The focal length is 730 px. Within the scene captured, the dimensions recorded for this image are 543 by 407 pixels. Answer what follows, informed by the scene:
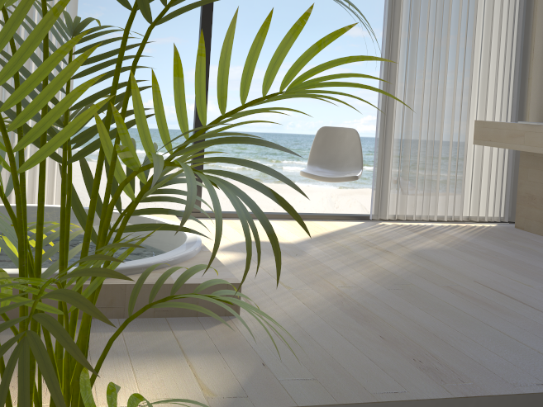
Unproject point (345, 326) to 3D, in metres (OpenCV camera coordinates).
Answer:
(0.27, 0.45, 2.77)

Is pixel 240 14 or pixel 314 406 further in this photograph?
pixel 240 14

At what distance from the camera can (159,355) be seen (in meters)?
2.34

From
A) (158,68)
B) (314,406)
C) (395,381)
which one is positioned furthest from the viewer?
(158,68)

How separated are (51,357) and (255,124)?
14311 millimetres

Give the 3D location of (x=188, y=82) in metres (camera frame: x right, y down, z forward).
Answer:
(-1.73, -2.51, 14.97)

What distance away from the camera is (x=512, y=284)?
3641 mm

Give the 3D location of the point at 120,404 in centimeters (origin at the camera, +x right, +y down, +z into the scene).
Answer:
(-39, 52, 197)

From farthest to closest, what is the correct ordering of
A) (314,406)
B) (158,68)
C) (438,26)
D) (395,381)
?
1. (158,68)
2. (438,26)
3. (395,381)
4. (314,406)

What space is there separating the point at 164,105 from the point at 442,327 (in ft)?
41.6

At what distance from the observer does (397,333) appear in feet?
8.97

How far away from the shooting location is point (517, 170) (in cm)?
549

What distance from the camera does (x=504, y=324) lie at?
2.95m

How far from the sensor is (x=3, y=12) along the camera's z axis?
3.21 feet

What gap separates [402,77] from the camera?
5.11 m

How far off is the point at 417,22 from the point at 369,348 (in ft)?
10.4

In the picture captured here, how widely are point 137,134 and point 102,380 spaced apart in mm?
13128

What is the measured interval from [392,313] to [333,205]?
500 inches

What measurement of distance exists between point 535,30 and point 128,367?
172 inches

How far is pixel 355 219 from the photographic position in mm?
5277

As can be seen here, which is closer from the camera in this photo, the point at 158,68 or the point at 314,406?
the point at 314,406

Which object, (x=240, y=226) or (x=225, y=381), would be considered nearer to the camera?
(x=225, y=381)

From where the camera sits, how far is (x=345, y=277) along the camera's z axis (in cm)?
353
